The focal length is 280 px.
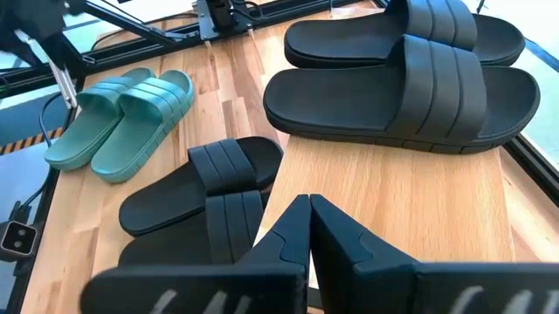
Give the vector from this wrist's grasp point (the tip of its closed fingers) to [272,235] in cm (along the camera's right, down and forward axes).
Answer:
(-1.4, 0.1, -3.8)

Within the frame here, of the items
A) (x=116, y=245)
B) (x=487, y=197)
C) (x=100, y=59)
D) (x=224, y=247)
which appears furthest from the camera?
(x=100, y=59)

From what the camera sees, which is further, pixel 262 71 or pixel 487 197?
pixel 262 71

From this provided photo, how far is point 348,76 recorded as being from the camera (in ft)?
0.970

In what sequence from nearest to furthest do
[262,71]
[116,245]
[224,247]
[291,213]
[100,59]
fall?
[291,213] → [224,247] → [116,245] → [262,71] → [100,59]

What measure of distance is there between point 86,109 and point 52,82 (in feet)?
0.884

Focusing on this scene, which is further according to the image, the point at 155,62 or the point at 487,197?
the point at 155,62

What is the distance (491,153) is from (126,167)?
1.636ft

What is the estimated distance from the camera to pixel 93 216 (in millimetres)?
450

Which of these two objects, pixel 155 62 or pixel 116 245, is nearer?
pixel 116 245

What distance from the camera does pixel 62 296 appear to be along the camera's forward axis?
0.386 metres

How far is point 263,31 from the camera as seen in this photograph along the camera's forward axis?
0.687 m

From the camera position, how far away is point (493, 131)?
0.238m

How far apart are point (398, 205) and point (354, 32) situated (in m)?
0.213

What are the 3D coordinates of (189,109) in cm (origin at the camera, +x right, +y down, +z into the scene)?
(-19.0, -9.8, 56.3)

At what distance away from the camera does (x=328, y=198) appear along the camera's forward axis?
0.266m

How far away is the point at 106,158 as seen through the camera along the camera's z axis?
18.77 inches

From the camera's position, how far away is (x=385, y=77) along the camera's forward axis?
0.946 feet

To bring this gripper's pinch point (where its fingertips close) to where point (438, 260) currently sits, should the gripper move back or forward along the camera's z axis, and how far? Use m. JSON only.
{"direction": "forward", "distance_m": 0.112}

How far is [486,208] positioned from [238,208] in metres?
0.264

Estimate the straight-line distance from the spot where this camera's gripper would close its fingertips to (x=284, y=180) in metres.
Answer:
0.176

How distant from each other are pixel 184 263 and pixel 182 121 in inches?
11.24

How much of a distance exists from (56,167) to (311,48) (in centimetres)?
49.5

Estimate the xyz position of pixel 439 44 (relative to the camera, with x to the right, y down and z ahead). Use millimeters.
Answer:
(138, -102, 252)

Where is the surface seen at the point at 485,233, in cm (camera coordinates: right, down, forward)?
(16.1, 6.0, 22.6)

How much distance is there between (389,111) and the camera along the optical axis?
0.263m

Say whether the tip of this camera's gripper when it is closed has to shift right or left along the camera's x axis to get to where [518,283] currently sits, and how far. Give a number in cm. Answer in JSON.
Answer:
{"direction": "right", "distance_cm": 1.8}
